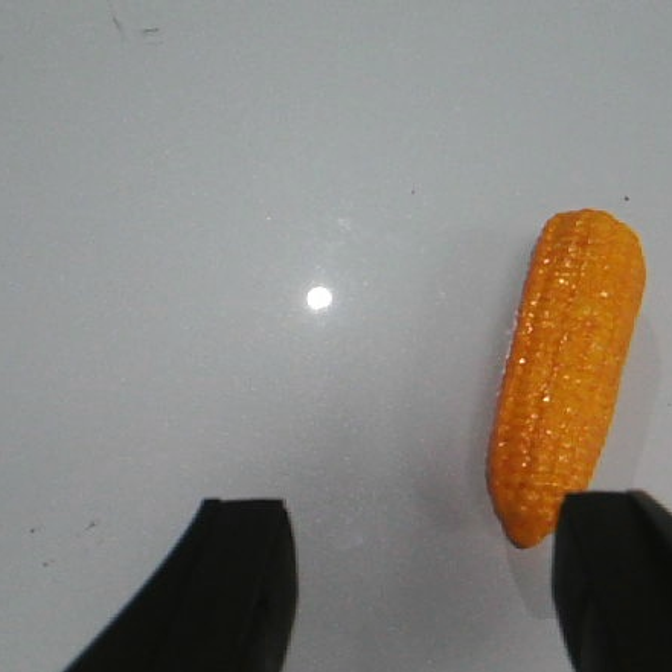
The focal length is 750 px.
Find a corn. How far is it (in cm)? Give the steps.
Pixel: (585, 281)
Edge pixels: (521, 546), (602, 212)
Apparent size = sqrt((602 - 521)**2 + (546 - 212)**2) = 344 px
Real size ~ 13.2 cm
Depth = focal length * real size / apparent size = 750 * 13.2 / 344 = 28.8 cm
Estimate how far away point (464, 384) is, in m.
0.31
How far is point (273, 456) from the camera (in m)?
0.30
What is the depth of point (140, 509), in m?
0.30
